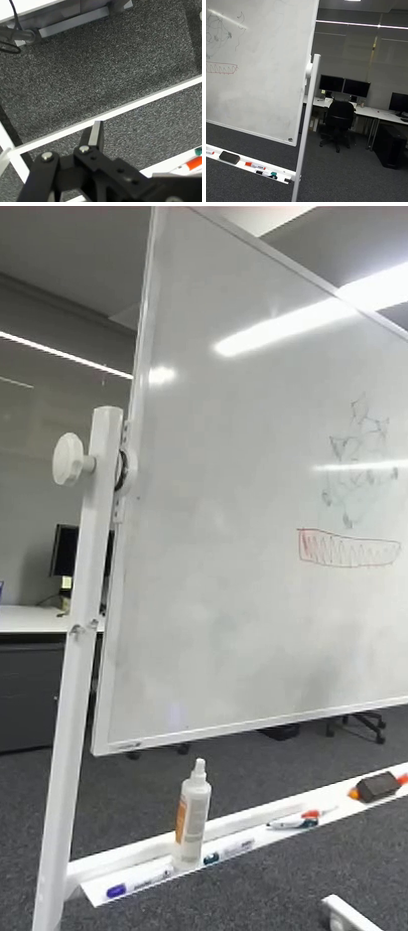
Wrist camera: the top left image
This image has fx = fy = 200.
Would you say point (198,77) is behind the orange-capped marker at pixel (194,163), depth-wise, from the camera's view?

Yes.

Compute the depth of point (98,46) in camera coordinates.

1.129 m.

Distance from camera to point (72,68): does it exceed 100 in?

No.

